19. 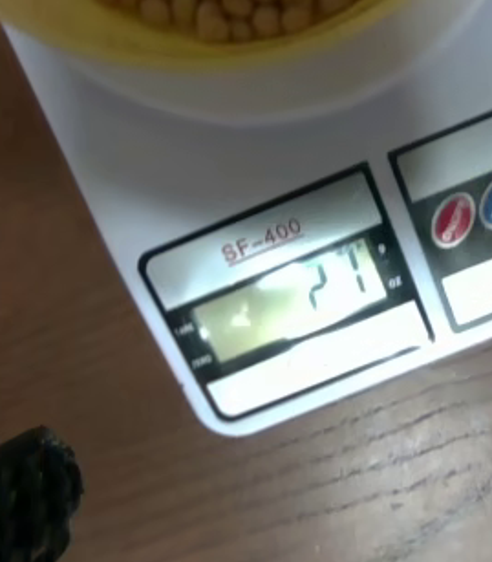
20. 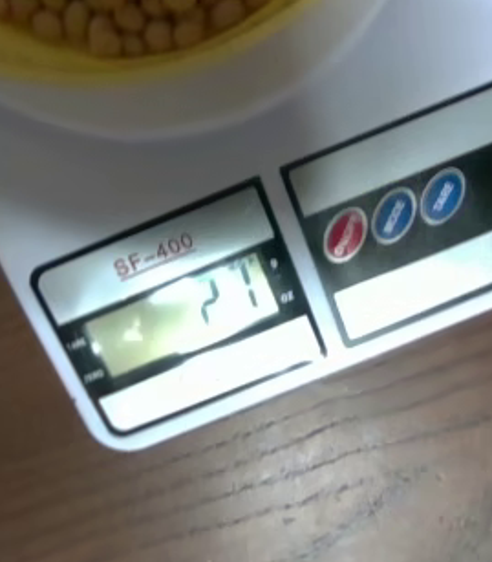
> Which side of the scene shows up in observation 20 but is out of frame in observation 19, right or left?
right
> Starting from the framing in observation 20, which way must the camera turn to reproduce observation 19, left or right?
left
